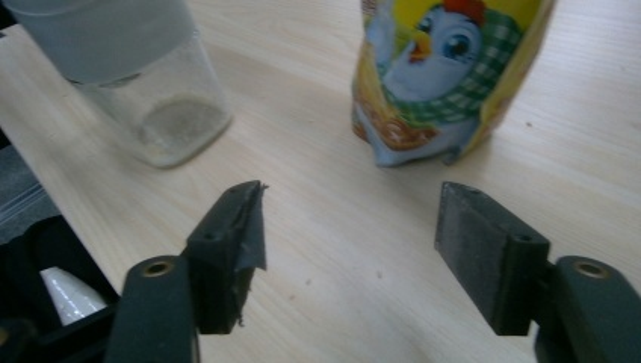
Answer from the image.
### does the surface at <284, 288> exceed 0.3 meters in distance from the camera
No.

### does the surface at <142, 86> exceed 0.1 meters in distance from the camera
Yes.

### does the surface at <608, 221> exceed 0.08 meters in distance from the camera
Yes.

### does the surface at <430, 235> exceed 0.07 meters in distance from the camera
Yes.

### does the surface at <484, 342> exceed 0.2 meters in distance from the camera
No.

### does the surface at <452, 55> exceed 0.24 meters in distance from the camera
No.

